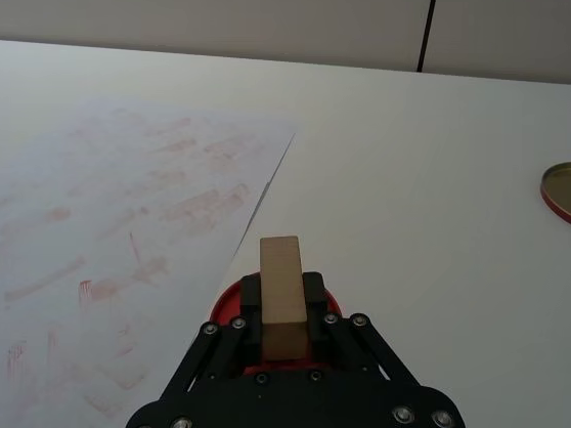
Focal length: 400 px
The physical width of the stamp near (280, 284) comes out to 0.018 metres.
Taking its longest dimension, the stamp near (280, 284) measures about 0.051 metres.
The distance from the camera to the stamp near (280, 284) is 0.169 metres.
